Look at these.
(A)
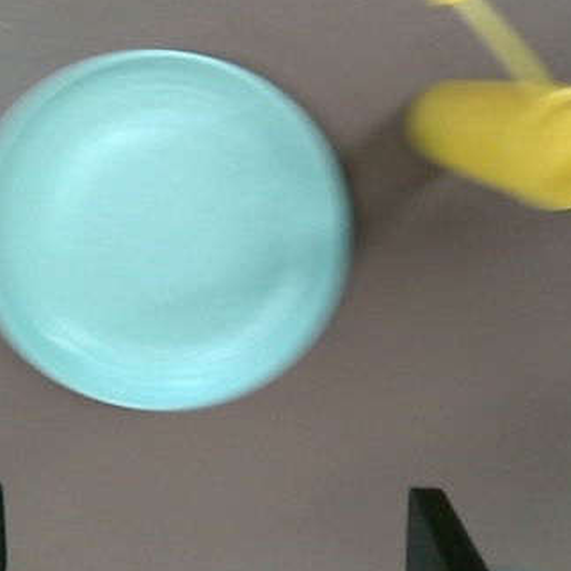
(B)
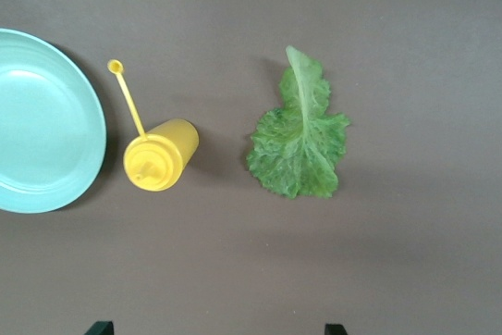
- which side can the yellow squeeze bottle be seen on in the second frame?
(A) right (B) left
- B
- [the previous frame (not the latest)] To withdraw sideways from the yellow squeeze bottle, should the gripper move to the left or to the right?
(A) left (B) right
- A
